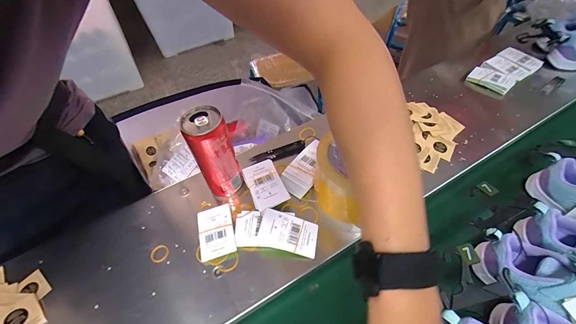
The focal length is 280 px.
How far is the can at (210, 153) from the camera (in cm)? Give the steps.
Opposite edges: (193, 108), (236, 192)
Physical span ≈ 13.6 cm
Apparent span = sqrt((236 - 193)^2 + (192 - 108)^2) = 94 px
Distance = focal length * physical span / apparent span = 280 * 13.6 / 94 = 40.5 cm
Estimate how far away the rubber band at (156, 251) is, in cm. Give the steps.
Opposite edges: (149, 253), (168, 253)
Physical span ≈ 2.7 cm
Apparent span = 168 - 149 = 19 px
Distance = focal length * physical span / apparent span = 280 * 2.7 / 19 = 39.8 cm
